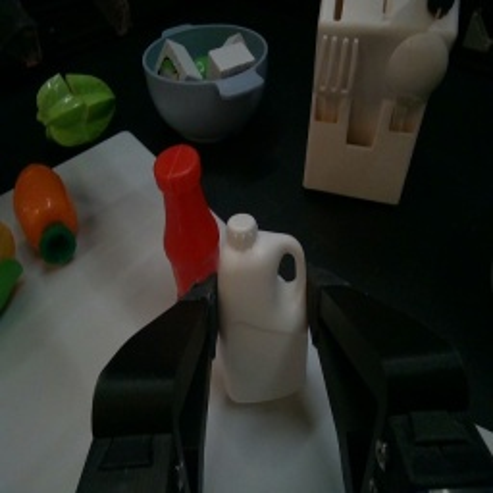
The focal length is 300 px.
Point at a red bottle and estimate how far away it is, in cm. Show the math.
Location: (185, 228)
Opposite edges: (166, 222), (212, 216)
Span in the image = √((212 - 166)² + (222 - 216)²) = 46 px
Real span ≈ 2.2 cm
Distance from the camera = focal length · real span / span in the image = 300 · 2.2 / 46 = 14.3 cm
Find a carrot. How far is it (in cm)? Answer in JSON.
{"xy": [43, 208], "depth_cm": 19.7}
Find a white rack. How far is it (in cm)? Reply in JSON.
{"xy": [376, 97], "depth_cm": 19.0}
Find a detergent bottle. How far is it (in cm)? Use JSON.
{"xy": [268, 318], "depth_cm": 12.4}
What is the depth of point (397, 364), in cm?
7.3
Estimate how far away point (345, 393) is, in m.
0.108
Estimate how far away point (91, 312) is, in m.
0.184
